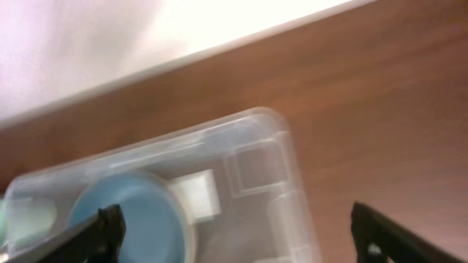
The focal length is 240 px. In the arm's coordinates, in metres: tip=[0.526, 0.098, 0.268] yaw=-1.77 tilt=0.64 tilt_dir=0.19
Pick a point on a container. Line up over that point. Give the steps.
Container: at (223, 161)
Spot straight below the gripper: (282, 181)
Offset right in the picture ≈ -0.093 m
Offset up in the picture ≈ 0.029 m
Picture right, in the arm's axes = (cos(yaw), sin(yaw)) = (cos(-1.77), sin(-1.77)) = (-0.198, -0.980)
Picture up, in the arm's axes = (-sin(yaw), cos(yaw)) = (0.980, -0.198)
Move = offset right × picture right + offset up × picture up = -0.093 × (-0.198, -0.980) + 0.029 × (0.980, -0.198) = (0.047, 0.085) m
New position = tip + move = (0.526, 0.098) + (0.047, 0.085) = (0.573, 0.183) m
Length of the move = √(0.047² + 0.085²) = 0.097 m
Lined up already (within 0.02 m)? 0.097 ≥ 0.02, so no
